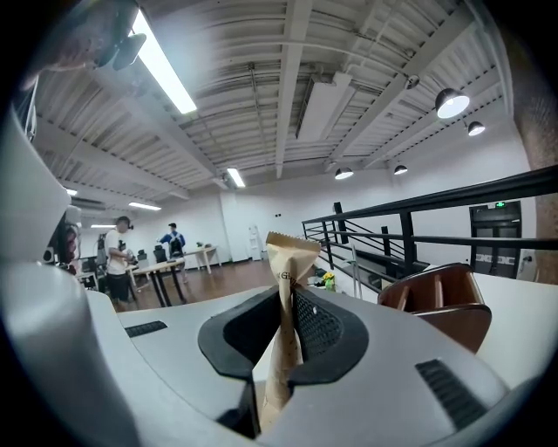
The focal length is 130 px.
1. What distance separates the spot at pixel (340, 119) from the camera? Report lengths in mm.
2287 millimeters
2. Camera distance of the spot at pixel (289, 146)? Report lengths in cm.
313.6 centimeters
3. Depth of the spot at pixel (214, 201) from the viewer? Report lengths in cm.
430.0 centimeters
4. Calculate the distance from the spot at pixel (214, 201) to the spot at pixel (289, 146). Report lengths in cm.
314.4 centimeters
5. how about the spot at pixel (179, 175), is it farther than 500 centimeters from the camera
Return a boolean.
false
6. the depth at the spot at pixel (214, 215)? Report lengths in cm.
431.0 centimeters
